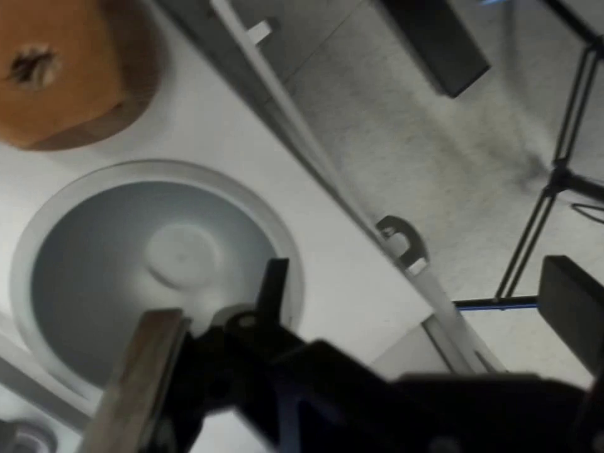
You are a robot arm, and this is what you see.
farther item, pixel (x=197, y=240) vs pixel (x=309, y=70) ... Pixel (x=309, y=70).
the sink at pixel (x=121, y=245) depth ... 0.279 m.
estimated depth of pixel (x=406, y=181) ... 0.916 m.
extra depth of pixel (x=309, y=316) over pixel (x=133, y=143) ... 0.040 m.
pixel (x=148, y=426) distance from lens ... 0.084 m.
the sink at pixel (x=121, y=245) distance from pixel (x=406, y=181) ... 0.717 m.
pixel (x=379, y=365) range from camera ... 0.304 m.
